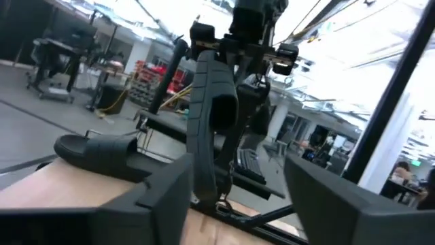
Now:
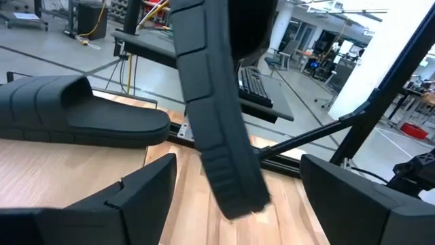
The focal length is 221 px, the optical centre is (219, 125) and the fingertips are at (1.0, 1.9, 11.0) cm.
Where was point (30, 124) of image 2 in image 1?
[104, 162]
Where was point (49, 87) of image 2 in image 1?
[120, 141]
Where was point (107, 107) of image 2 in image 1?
[146, 159]
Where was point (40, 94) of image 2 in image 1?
[116, 145]
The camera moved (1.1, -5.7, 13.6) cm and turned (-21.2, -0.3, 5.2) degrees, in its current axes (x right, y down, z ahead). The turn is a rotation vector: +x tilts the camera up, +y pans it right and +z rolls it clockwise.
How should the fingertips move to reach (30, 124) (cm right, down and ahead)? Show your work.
In image 1: (104, 162)
Lens distortion: small
Without the rotation = (104, 162) rotated by (21.2, 0.3, -5.2) degrees = (106, 90)
Parallax in x = 106 − 30 = 76 px
Pixels from centre = 106 − 219 = -113 px
Depth = (focal length × move right − pixels from centre × move ahead) ÷ parallax = (221 × 1.1 − (-113) × 13.6) ÷ 76 = (243.1 − (-1536.8)) ÷ 76 = 1779.9 ÷ 76 = 23.4 cm
Right of the camera ≈ -20.4 cm
Down from the camera ≈ 0.0 cm
From the fingertips = (right, down, depth) − fingertips = (-20.4, 0.0, 23.4) − (1.0, 1.9, 11.0) = (-21.4, -1.9, 12.4) cm
Between the fingers? no
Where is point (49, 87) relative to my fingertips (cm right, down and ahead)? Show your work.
In image 1: (120, 141)
Lens distortion: small
Without the rotation = (120, 141) rotated by (21.2, 0.3, -5.2) degrees = (116, 67)
Parallax in x = 116 − 49 = 67 px
Pixels from centre = 116 − 219 = -103 px
Depth = (focal length × move right − pixels from centre × move ahead) ÷ parallax = (221 × 1.1 − (-103) × 13.6) ÷ 67 = (243.1 − (-1400.8)) ÷ 67 = 1643.9 ÷ 67 = 24.5 cm
Right of the camera ≈ -19.2 cm
Down from the camera ≈ -4.2 cm
From the fingertips = (right, down, depth) − fingertips = (-19.2, -4.2, 24.5) − (1.0, 1.9, 11.0) = (-20.2, -6.1, 13.5) cm
Between the fingers? no
